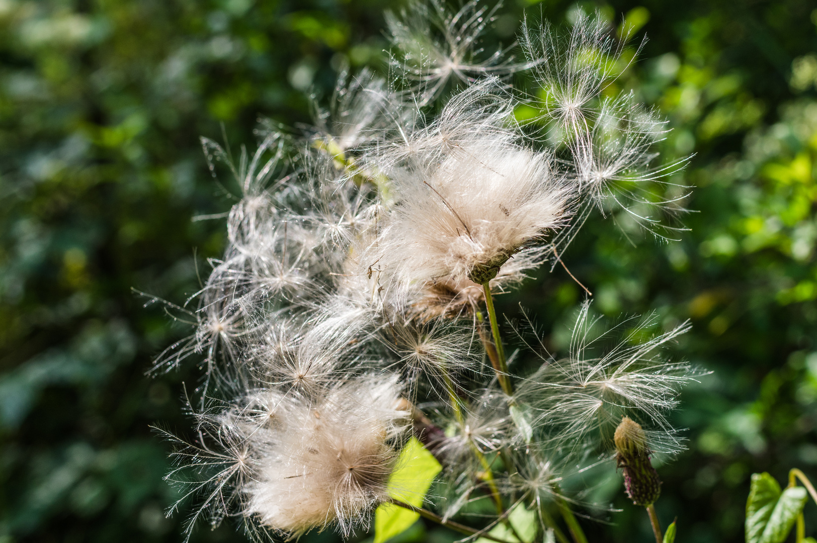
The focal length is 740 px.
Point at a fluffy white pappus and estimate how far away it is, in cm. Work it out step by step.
Position in the image: (471, 214)
Edges: (373, 259), (554, 175)
Apparent size = sqrt((554 - 373)^2 + (259 - 175)^2) = 200 px
Real size: about 3.4 cm
Distance from the camera = focal length * real size / apparent size = 740 * 3.4 / 200 = 12.6 cm
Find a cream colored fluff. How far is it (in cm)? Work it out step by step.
Position in the image: (326, 457)
Edges: (260, 521), (398, 387)
Apparent size = sqrt((398 - 260)^2 + (521 - 387)^2) = 192 px
Real size: about 3.5 cm
Distance from the camera = focal length * real size / apparent size = 740 * 3.5 / 192 = 13.5 cm
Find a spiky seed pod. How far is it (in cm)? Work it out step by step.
Position in the image: (636, 463)
Edges: (623, 417), (648, 505)
Apparent size = sqrt((648 - 623)^2 + (505 - 417)^2) = 91 px
Real size: about 1.6 cm
Distance from the camera = focal length * real size / apparent size = 740 * 1.6 / 91 = 13.0 cm
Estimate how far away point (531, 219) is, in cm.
12.5
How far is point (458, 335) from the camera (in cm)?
13.7
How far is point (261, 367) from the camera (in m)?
0.140
